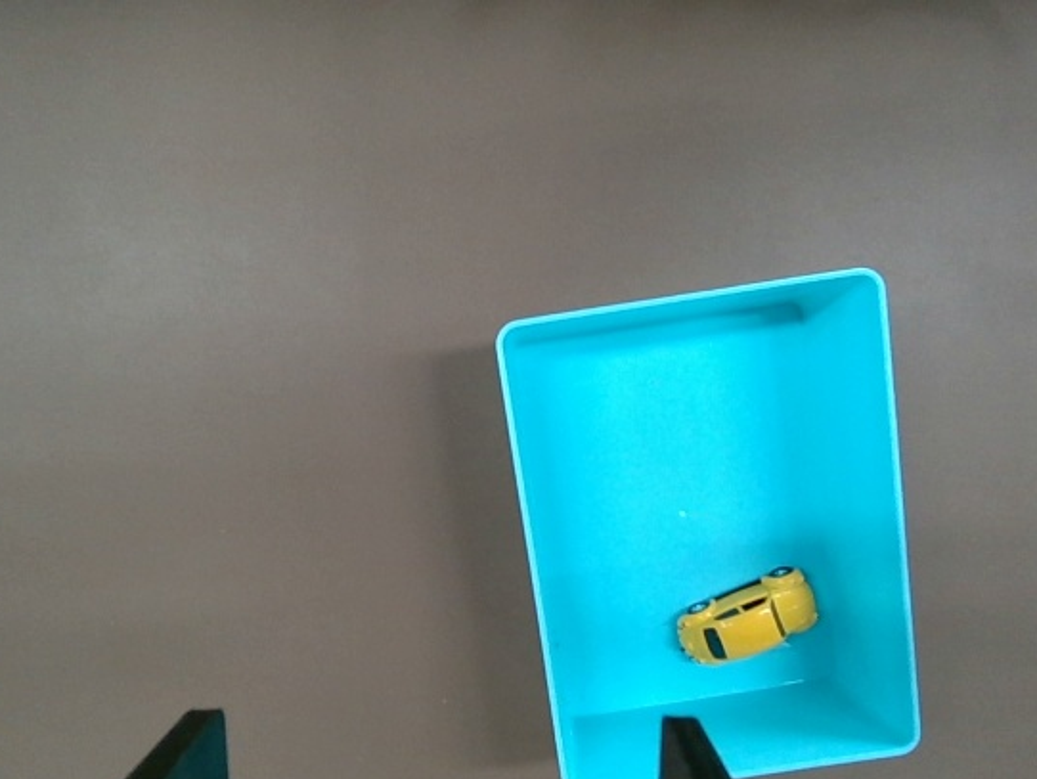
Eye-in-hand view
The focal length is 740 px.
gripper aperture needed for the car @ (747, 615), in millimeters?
49 mm wide.

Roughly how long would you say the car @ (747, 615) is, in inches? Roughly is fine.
Roughly 4 in.

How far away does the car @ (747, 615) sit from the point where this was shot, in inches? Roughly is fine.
Around 21 in.

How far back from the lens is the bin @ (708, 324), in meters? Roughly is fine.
Looks like 0.55 m.

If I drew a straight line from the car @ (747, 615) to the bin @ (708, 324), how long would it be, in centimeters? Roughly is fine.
Just about 22 cm.

